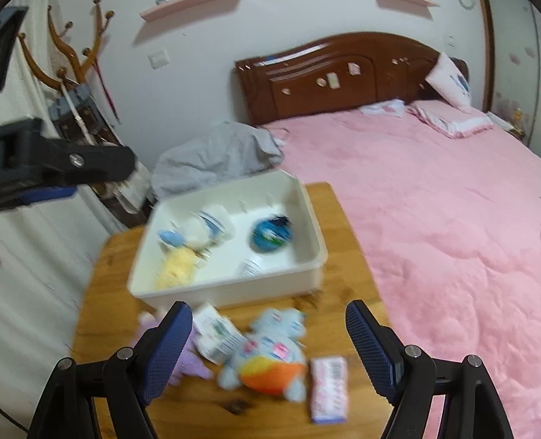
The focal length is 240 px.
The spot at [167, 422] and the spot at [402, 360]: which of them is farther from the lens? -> the spot at [167, 422]
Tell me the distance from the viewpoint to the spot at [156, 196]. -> approximately 72.4 centimetres
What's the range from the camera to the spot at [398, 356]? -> approximately 6.3 centimetres
